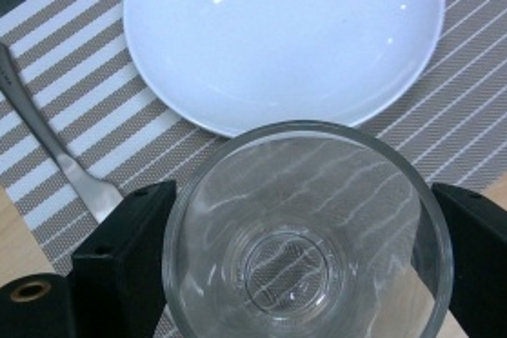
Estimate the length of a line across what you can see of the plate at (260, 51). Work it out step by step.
True size ≈ 17.9 cm
Opposite edges: (131, 57), (429, 57)
Apparent size = 429 − 131 = 298 px
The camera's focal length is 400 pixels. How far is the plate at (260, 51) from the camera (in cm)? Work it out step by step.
Distance from the camera = focal length × true size ÷ apparent size = 400 × 17.9 ÷ 298 = 24.0 cm
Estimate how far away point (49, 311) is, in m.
0.06
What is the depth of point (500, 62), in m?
0.24
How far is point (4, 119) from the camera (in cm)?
25.6
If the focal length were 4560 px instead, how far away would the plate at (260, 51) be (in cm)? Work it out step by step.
Distance from the camera = focal length × true size ÷ apparent size = 4560 × 17.9 ÷ 298 = 273.9 cm
